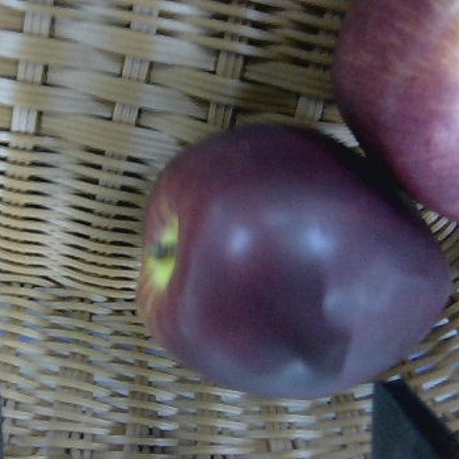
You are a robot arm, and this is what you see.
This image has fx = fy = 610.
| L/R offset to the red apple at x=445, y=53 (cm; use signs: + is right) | +6 |
